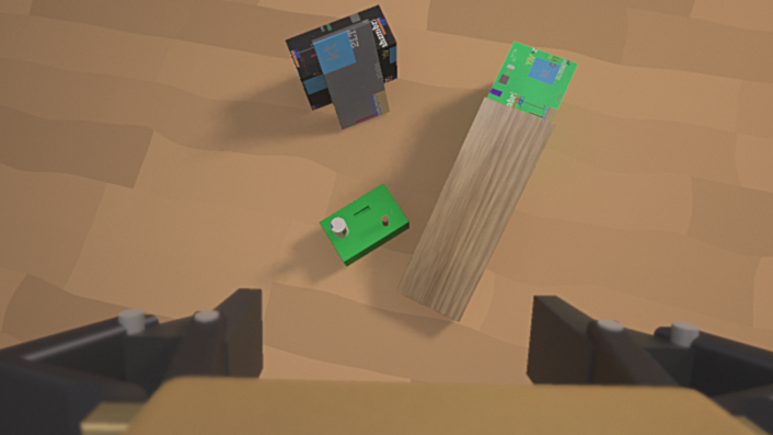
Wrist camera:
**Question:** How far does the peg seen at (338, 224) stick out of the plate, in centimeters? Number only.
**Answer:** 2.2

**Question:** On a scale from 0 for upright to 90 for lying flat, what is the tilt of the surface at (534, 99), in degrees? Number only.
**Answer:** 90

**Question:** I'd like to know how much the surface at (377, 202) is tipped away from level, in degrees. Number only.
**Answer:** 0

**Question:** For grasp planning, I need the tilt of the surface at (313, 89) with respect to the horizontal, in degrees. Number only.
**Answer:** 90

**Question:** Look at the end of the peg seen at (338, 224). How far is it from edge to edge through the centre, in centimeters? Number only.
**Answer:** 1.2

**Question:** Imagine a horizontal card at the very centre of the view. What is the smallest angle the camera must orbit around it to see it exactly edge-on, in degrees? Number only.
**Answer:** 74

